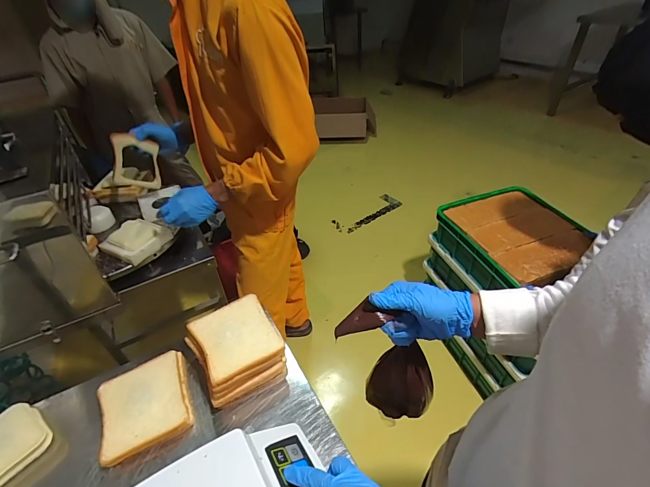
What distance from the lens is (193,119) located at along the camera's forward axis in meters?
0.859

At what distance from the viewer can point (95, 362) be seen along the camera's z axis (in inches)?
58.89

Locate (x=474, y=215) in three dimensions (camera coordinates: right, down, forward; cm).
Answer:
(55.9, -10.5, 126.4)

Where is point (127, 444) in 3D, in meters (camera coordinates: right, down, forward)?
(-0.279, 0.284, 0.475)

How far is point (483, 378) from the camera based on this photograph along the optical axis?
1291mm

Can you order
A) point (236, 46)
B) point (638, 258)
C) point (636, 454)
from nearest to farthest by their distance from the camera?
point (636, 454)
point (638, 258)
point (236, 46)

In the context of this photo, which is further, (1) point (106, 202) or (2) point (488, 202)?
(2) point (488, 202)

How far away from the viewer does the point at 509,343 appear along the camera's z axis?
1.327 feet

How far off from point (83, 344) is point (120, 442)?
4.096 ft

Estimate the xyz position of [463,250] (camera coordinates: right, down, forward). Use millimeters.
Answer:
(497, 24, 1208)

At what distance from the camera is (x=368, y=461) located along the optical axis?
1242 millimetres

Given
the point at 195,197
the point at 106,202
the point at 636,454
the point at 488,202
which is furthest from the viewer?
the point at 488,202

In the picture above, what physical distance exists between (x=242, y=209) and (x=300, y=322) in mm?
806

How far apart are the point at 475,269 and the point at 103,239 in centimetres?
113.9

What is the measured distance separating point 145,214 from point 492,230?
1.145 metres

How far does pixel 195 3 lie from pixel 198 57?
104mm

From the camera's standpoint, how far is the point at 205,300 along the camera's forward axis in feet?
4.984

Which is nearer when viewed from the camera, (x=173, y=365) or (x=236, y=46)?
(x=173, y=365)

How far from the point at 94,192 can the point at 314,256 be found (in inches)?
47.66

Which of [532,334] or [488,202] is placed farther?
[488,202]

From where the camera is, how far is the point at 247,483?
35.3 centimetres

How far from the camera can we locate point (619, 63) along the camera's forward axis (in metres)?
0.655

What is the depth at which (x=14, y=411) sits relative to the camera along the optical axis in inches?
19.78
